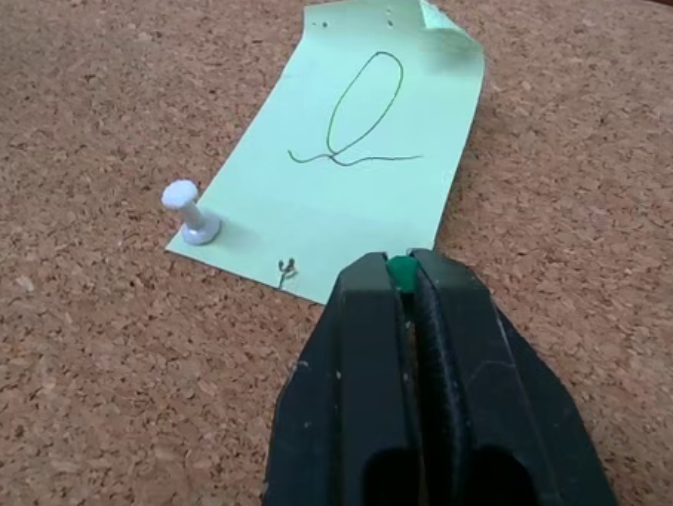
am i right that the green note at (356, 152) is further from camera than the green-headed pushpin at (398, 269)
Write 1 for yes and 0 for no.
1
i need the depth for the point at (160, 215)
Approx. 11.9 cm
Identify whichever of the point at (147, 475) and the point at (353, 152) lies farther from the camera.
The point at (353, 152)
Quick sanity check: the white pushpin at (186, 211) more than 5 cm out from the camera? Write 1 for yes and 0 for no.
1
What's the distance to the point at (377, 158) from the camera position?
Approx. 12.6 cm
